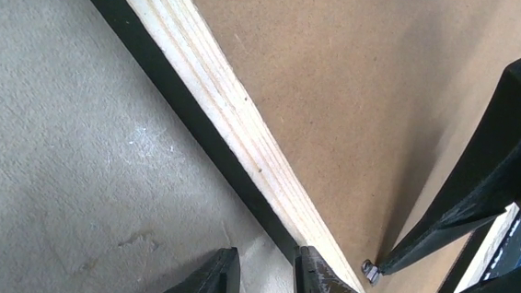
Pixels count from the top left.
- If you want to line up with the thin brown backing board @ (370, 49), is it a left or a right move?
- right
- Project the fingertip-to-thin brown backing board vector onto the approach axis: how long is it?
- about 7.3 centimeters
